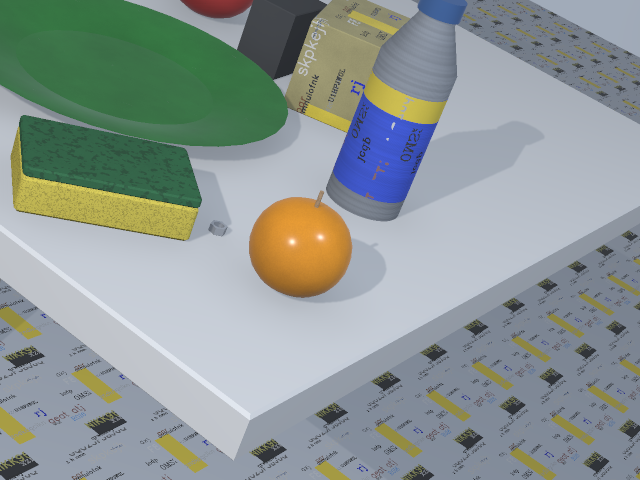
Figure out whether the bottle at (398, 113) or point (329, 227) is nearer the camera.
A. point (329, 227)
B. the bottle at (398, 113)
A. point (329, 227)
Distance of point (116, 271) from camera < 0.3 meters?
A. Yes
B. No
B. No
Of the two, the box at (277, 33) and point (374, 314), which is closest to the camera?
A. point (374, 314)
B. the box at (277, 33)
A. point (374, 314)
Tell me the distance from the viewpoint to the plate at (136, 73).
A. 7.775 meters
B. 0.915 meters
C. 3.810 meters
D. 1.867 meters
B. 0.915 meters
